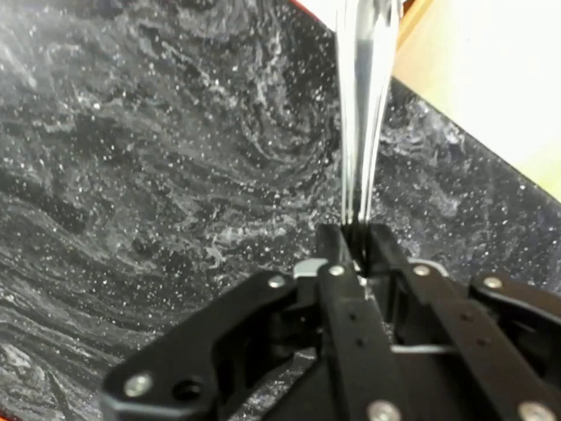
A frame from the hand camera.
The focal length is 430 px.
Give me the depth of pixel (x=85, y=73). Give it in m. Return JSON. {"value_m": 0.235}
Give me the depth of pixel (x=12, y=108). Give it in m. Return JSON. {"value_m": 0.244}
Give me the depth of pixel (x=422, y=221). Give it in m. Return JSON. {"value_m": 0.249}
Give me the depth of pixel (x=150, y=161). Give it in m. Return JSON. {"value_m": 0.248}
